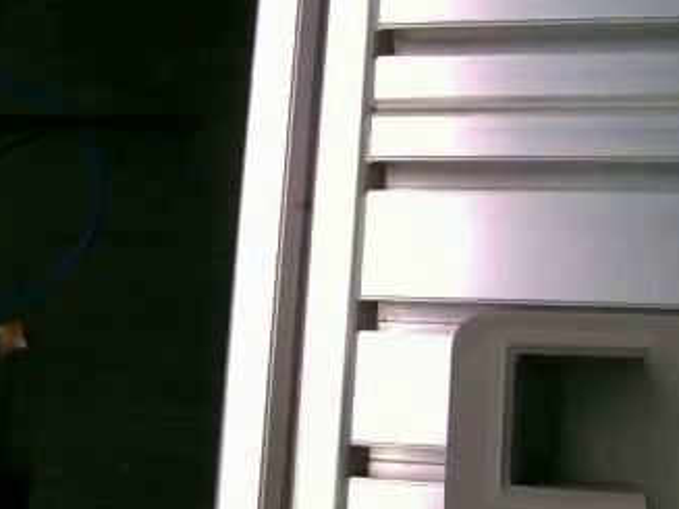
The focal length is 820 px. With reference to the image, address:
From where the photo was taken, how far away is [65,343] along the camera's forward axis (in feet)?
3.719

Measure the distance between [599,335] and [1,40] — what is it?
3.946 ft

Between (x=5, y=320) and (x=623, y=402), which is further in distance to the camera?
(x=5, y=320)

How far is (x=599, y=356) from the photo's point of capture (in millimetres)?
198

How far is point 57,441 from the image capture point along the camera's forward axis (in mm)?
1112

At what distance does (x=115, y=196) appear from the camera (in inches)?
45.51

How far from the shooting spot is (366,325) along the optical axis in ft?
0.725

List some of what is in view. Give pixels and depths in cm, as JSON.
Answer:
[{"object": "square pocket", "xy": [569, 426], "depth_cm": 19.9}]

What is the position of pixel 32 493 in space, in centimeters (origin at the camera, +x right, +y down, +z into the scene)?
(-40.0, 31.4, 110.6)

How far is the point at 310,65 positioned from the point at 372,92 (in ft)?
0.063

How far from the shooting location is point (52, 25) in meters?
1.219

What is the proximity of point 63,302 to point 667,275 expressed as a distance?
1045 mm

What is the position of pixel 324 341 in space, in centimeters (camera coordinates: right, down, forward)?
(-0.4, 2.3, 22.1)

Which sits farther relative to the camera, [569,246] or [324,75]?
[324,75]

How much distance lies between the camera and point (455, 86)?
0.226m

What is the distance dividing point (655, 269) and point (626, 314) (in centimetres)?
1.5

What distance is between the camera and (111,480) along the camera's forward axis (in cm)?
108.7

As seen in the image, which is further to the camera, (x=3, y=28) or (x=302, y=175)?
(x=3, y=28)
